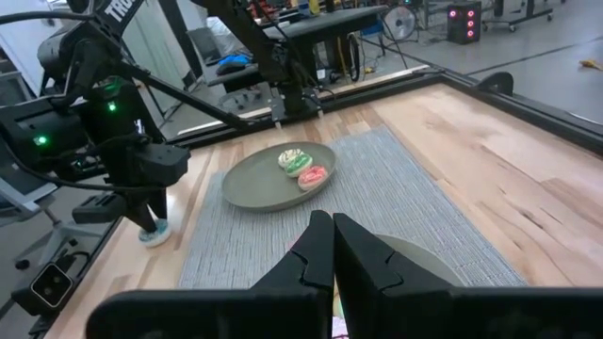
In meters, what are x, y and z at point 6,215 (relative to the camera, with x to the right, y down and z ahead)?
(-1.613, 0.238, 1.648)

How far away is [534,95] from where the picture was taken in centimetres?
236.3

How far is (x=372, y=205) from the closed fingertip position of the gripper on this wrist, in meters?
0.32

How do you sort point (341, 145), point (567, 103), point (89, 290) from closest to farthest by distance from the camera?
point (89, 290), point (341, 145), point (567, 103)

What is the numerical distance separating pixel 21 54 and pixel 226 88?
10.307 feet

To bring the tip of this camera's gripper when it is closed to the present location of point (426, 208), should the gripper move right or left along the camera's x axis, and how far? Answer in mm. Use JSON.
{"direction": "right", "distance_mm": 146}

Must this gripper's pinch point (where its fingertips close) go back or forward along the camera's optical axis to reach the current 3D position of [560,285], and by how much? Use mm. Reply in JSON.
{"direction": "forward", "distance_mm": 156}

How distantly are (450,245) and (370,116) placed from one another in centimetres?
39.8

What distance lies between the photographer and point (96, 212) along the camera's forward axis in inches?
14.30

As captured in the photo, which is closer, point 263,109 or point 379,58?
point 263,109

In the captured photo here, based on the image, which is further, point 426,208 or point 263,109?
point 263,109

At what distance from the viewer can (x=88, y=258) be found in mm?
464

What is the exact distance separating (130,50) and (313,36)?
343.0cm

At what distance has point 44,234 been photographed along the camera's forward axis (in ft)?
7.38

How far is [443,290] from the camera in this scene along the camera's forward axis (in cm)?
3.8

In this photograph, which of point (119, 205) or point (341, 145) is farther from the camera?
point (341, 145)

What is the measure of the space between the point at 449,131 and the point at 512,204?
210mm

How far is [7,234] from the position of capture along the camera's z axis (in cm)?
243.0

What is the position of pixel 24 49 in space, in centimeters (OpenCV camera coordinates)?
(-271.3, -118.9, 295.1)

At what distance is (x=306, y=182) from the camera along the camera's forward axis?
462 mm

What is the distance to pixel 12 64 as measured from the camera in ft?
9.58

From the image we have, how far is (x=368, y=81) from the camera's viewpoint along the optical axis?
0.84m

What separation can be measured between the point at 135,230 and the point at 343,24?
1.10 meters

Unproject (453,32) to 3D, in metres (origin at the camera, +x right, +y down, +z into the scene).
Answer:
(1.946, -1.789, 3.898)

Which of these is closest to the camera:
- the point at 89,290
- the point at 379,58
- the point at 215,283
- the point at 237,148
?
the point at 215,283

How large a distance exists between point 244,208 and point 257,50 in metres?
0.35

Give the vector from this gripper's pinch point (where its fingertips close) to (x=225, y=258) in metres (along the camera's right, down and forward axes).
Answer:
(-0.109, 0.094, 0.283)
